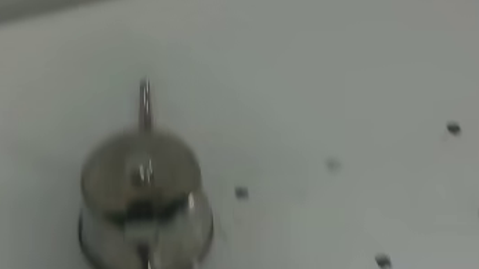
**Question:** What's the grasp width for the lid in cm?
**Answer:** 7.1 cm

